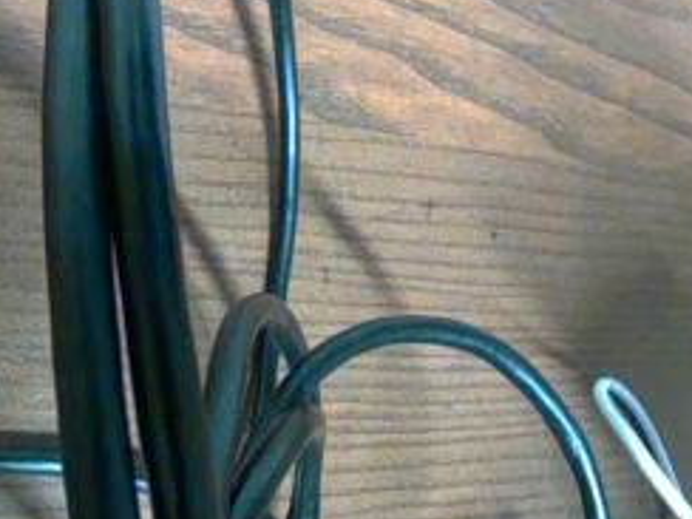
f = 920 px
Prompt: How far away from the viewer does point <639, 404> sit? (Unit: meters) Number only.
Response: 0.292

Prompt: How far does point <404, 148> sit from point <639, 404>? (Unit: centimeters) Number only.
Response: 11.4

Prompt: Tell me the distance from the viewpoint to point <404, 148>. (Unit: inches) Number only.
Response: 9.5

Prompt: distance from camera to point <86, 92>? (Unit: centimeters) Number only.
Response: 6.8

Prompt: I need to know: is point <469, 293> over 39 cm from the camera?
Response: No.

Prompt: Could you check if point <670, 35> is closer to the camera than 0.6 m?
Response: Yes.

